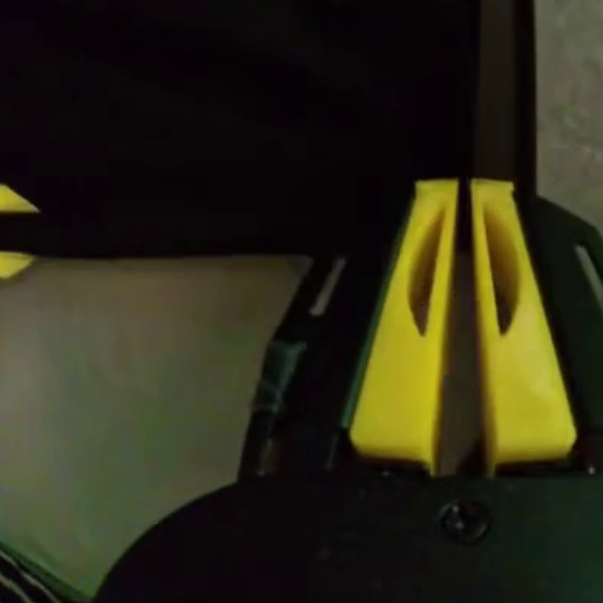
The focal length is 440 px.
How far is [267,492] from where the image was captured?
6.2cm

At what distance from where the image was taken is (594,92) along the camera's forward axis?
0.129 metres

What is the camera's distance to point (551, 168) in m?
0.143

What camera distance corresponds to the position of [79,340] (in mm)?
299

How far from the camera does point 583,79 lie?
0.129 m

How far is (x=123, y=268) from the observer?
0.896 feet

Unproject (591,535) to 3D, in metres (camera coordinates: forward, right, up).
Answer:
(0.043, 0.032, -0.031)

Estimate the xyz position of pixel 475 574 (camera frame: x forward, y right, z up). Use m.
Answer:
(0.046, 0.017, -0.034)

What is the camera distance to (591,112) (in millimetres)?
132

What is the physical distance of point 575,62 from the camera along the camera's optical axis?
128 mm

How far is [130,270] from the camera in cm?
27.1

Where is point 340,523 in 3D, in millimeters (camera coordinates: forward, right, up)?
(55, 3, -29)
